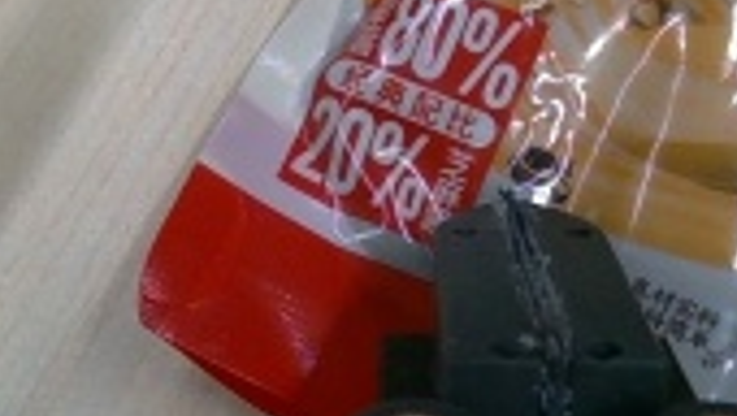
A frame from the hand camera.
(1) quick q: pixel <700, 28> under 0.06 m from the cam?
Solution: no
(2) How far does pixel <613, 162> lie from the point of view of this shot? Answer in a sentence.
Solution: The distance between the lens and pixel <613, 162> is 0.103 m.
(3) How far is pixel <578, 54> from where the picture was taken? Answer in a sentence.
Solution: The distance from the camera to pixel <578, 54> comes out to 0.108 m.
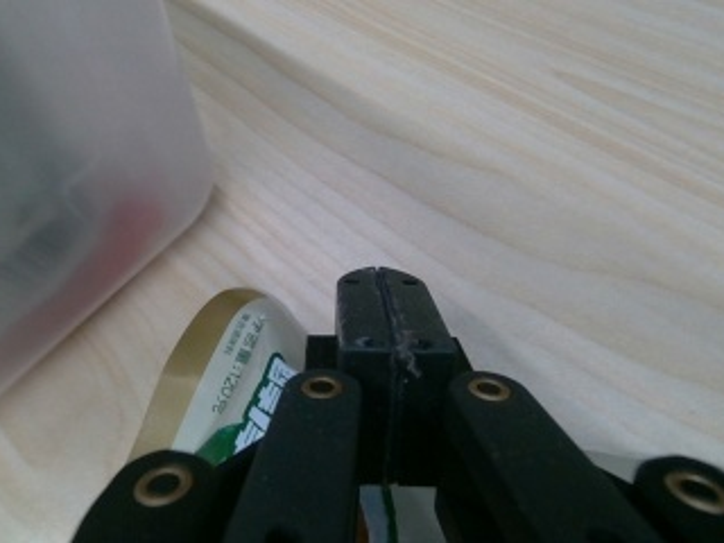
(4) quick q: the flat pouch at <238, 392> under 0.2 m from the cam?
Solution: yes
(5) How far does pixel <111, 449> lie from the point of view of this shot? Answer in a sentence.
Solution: The distance between the lens and pixel <111, 449> is 0.119 m.
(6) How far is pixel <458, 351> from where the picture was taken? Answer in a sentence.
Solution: The distance from the camera to pixel <458, 351> comes out to 0.082 m.
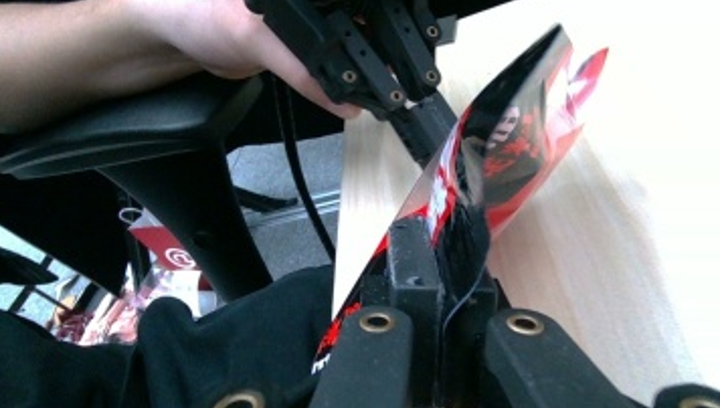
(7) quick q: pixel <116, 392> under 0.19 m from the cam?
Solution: no
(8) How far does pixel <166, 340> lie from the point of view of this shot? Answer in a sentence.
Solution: The distance between the lens and pixel <166, 340> is 0.306 m.
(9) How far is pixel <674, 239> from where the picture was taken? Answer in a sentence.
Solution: The distance from the camera to pixel <674, 239> comes out to 0.174 m.
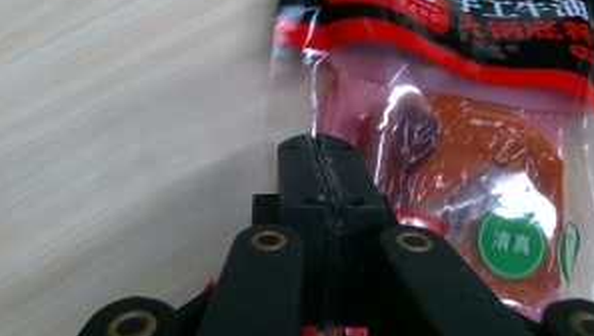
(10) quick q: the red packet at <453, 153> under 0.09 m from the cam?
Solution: no
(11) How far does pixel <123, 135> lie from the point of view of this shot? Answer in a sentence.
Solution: The distance between the lens and pixel <123, 135> is 0.131 m.
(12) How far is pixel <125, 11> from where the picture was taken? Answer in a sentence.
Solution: The distance from the camera to pixel <125, 11> comes out to 0.142 m.
